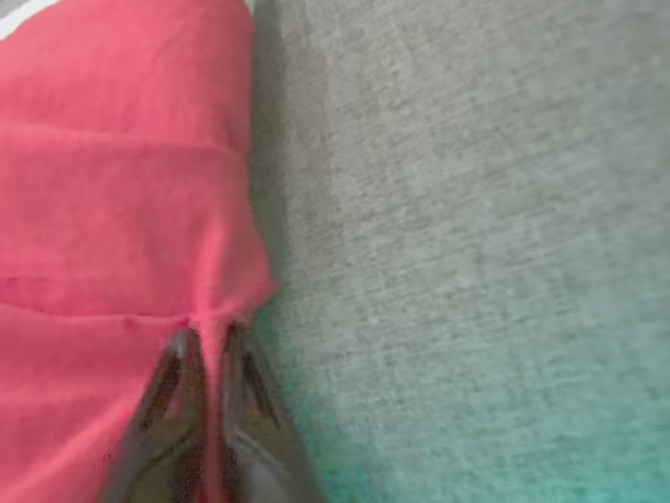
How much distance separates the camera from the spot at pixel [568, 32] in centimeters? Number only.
10.4
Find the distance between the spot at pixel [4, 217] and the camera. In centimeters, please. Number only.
9.8
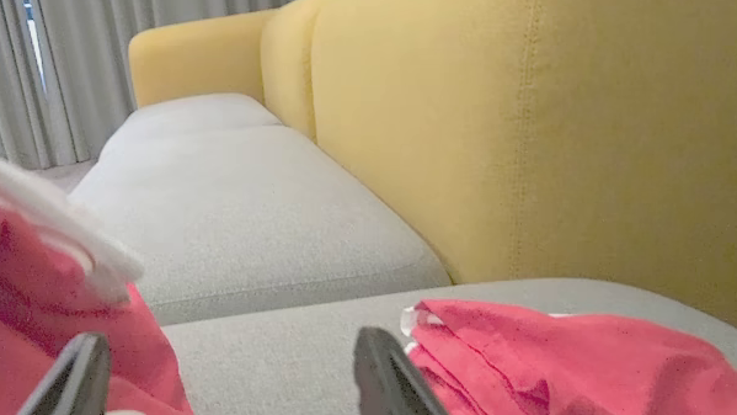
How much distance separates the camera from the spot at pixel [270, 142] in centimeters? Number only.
132.6
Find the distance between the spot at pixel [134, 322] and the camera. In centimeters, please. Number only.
25.0
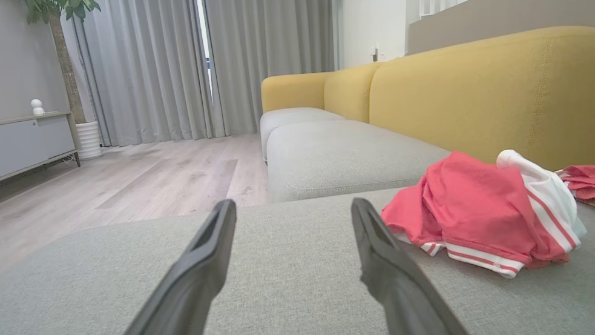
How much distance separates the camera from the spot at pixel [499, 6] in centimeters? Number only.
116.4
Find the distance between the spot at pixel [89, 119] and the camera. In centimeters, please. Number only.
348.0
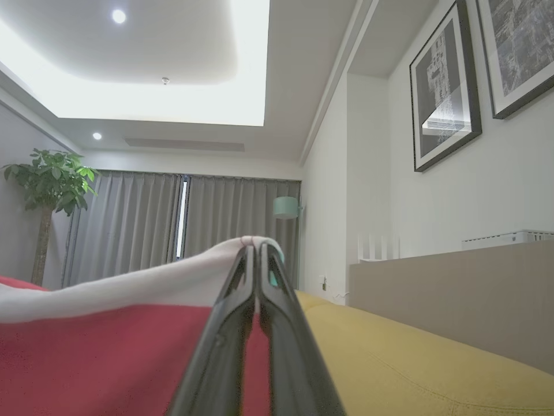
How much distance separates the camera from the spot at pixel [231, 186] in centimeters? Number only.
377.6
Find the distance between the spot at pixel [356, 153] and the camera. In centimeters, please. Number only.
183.5
